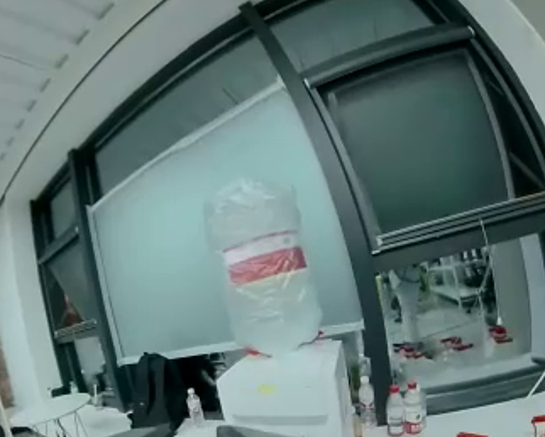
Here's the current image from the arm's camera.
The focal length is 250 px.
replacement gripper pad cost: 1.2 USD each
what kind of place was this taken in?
Indoor room with large dark-framed windows
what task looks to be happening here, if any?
Unclear, no manipulation visible
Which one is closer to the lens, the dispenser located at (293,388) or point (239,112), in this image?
The dispenser located at (293,388).
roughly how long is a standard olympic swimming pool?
An Olympic swimming pool is 50 metres long.
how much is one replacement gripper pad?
One replacement gripper pad costs 1.2 USD.
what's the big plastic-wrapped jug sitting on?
A white boxy unit
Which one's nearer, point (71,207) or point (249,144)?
Point (249,144).
